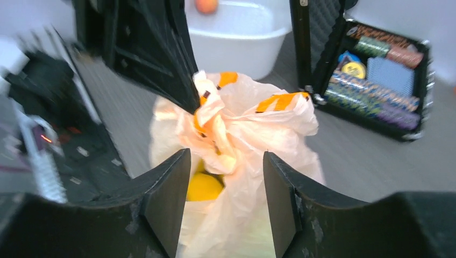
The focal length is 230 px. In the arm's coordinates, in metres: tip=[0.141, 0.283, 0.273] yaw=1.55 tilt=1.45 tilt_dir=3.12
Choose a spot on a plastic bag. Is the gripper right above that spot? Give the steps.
Plastic bag: at (252, 119)
Spot straight below the gripper: (224, 185)
Error right in the image ~ 0.023 m
Error up in the image ~ 0.046 m
Image right, in the arm's axes = (cos(yaw), sin(yaw)) = (cos(1.55), sin(1.55)) = (0.021, 1.000)
Image up, in the arm's axes = (-sin(yaw), cos(yaw)) = (-1.000, 0.021)
Move = error right * image right + error up * image up = 0.023 * (0.021, 1.000) + 0.046 * (-1.000, 0.021) = (-0.046, 0.024) m
New position = tip + move = (0.141, 0.283) + (-0.046, 0.024) = (0.095, 0.307) m
Length of the move = sqrt((-0.046)**2 + 0.024**2) = 0.052 m
Lined up (within 0.02 m)? 0.052 >= 0.02, so no
